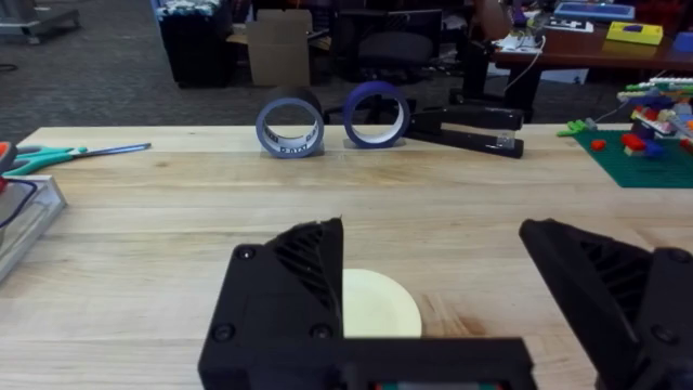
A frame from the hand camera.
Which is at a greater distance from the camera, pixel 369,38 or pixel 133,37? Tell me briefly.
Pixel 133,37 is farther.
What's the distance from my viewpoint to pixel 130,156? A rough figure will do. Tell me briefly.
Around 58 centimeters.
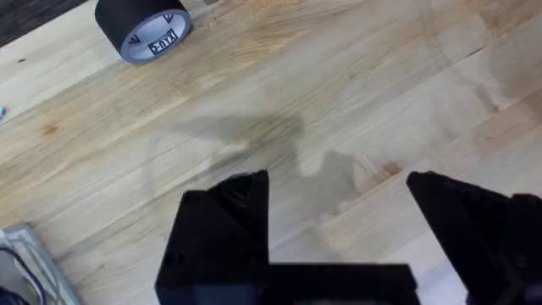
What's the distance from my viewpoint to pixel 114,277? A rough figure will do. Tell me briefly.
Around 40 centimeters.
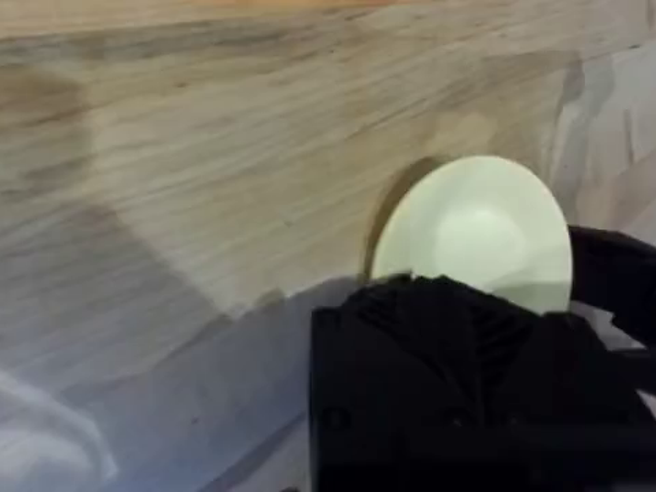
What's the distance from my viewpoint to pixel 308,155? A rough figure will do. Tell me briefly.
Around 18 centimeters.
